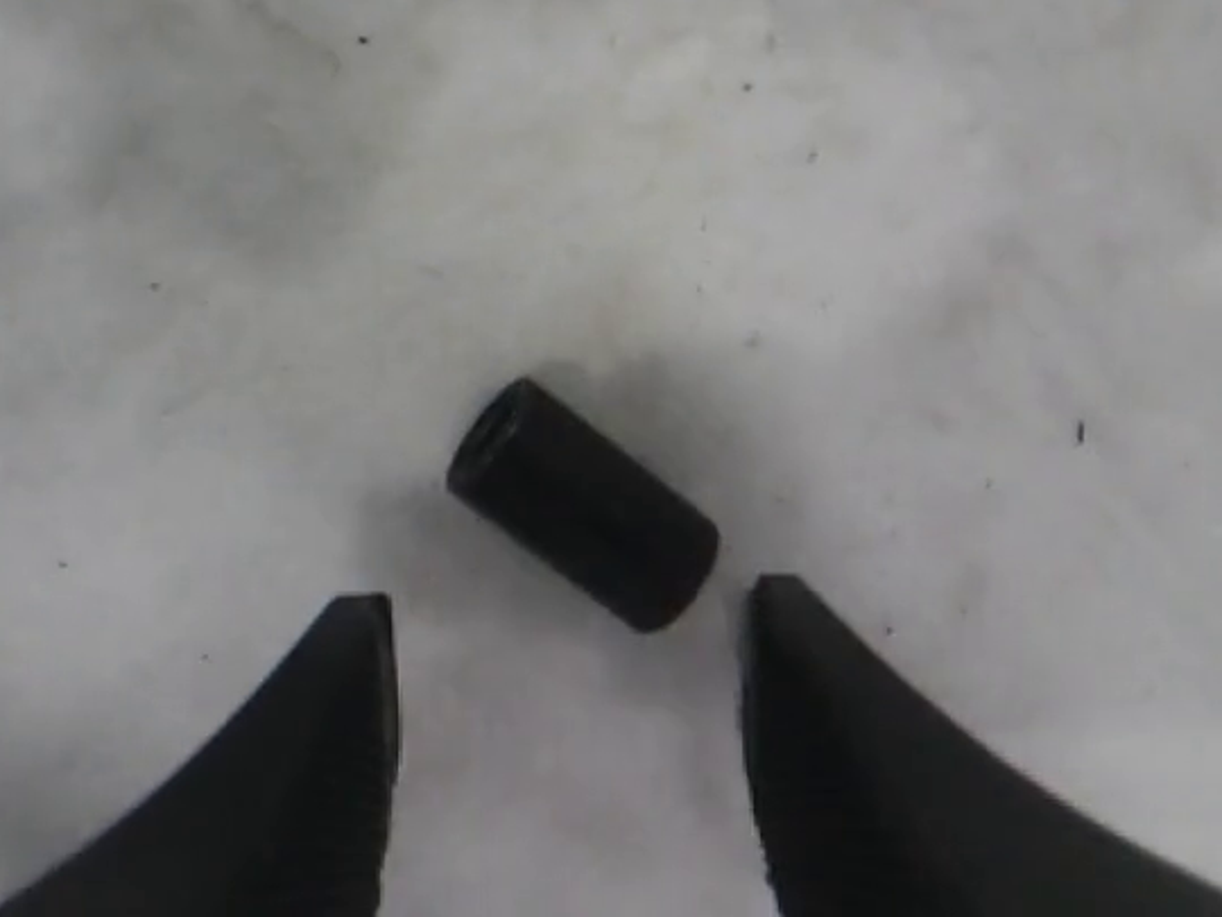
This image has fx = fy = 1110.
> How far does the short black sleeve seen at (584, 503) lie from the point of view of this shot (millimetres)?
151 millimetres
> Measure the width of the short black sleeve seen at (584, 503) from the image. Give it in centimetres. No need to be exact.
2 centimetres
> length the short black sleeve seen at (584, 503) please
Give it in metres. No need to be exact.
0.04 metres
